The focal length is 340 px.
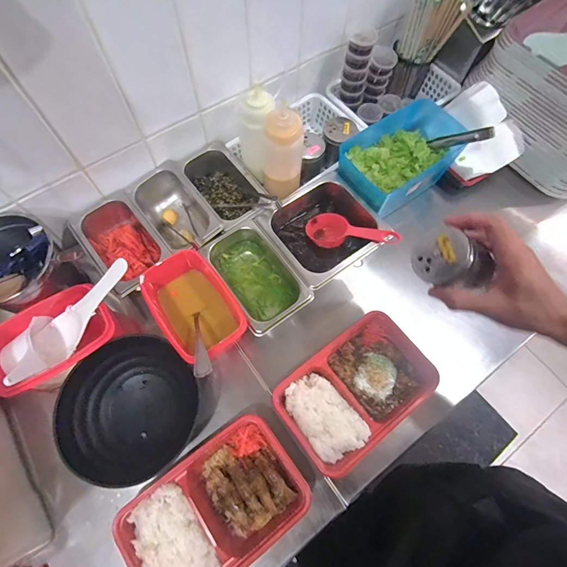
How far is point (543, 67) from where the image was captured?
55.6cm

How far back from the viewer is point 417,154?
23.58 inches

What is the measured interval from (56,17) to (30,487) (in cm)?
57.0

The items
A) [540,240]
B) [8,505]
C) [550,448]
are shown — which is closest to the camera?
[8,505]

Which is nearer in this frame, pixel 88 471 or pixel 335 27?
pixel 88 471

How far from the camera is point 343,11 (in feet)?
1.975

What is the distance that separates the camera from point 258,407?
20.27 inches

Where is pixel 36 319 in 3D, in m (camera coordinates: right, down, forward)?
(-0.350, 0.051, 0.484)

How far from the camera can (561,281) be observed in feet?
5.650

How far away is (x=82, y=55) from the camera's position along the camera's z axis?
0.396 m

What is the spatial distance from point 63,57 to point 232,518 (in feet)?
1.959

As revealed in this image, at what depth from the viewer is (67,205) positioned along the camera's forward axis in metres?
0.546

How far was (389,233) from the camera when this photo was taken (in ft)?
1.790

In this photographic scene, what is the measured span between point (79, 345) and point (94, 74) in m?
0.361

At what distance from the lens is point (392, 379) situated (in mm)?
511

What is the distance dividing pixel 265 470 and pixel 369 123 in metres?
0.637

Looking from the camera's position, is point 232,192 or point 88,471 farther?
point 232,192

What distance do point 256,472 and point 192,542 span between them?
0.348ft

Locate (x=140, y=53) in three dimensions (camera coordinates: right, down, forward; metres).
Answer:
(-0.184, -0.295, 0.438)

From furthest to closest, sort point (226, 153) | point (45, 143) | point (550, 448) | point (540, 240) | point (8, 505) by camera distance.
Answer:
point (540, 240) > point (550, 448) > point (226, 153) > point (45, 143) > point (8, 505)

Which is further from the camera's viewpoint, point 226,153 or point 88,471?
point 226,153

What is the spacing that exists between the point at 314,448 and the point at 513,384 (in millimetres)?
1120

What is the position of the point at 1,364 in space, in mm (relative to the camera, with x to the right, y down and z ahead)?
(-379, 109, 459)
